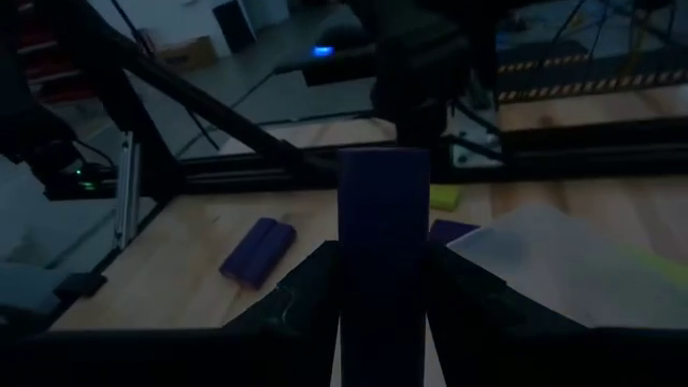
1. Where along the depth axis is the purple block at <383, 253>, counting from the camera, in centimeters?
9.5 cm
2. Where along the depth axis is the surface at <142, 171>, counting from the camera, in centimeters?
46.8 cm
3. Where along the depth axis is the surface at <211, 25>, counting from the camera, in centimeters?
443.9 cm
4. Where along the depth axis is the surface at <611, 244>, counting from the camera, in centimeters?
27.4 cm
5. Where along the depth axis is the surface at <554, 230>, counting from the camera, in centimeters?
29.8 cm
